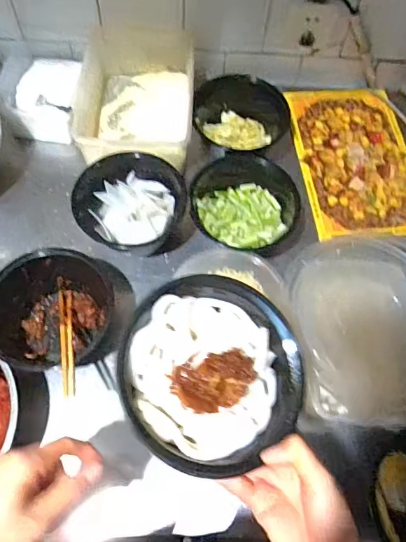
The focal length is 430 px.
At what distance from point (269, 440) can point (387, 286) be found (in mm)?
332

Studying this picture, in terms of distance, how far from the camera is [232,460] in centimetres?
36.3

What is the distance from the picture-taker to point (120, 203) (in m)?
0.688

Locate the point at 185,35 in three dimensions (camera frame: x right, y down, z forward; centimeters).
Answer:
(-3.4, -44.7, 81.6)

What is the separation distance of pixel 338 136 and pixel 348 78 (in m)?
0.147

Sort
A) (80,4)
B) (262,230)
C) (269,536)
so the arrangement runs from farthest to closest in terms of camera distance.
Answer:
(80,4) > (262,230) > (269,536)

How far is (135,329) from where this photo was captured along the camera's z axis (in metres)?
0.382

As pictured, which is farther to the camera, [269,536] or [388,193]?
[388,193]

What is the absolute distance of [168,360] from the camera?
0.386 metres

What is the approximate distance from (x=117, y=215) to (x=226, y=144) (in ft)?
0.798

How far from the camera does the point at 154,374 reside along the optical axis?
383 mm

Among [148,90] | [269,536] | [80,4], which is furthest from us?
[148,90]

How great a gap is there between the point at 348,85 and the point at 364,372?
1.988ft

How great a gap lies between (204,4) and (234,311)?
0.617 meters

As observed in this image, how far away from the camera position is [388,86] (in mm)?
912

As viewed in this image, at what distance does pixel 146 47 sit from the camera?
0.831 meters

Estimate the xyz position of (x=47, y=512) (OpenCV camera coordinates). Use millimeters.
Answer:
(-116, 180, 319)

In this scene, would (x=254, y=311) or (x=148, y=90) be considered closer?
(x=254, y=311)

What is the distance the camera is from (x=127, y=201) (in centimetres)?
69.1

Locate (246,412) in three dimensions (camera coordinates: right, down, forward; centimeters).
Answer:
(3.8, 12.6, 38.3)

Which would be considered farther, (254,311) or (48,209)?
(48,209)

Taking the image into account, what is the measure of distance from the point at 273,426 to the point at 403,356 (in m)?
0.296

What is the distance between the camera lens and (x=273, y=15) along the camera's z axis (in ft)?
2.540
